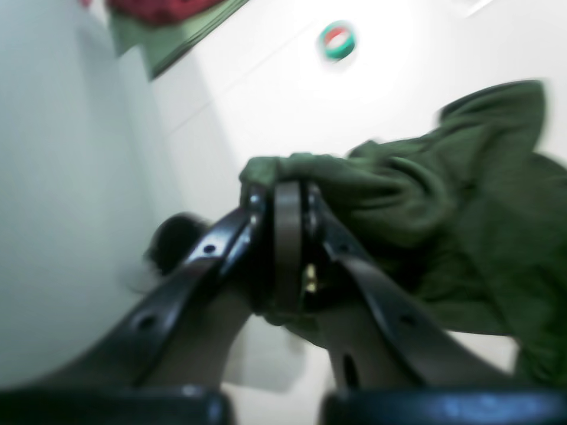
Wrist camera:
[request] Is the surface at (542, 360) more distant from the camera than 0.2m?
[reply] yep
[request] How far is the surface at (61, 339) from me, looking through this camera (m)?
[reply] 0.306
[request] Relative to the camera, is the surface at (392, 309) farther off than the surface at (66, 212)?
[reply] nope
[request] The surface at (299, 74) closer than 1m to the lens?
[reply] yep
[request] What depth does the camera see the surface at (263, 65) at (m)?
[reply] 0.518
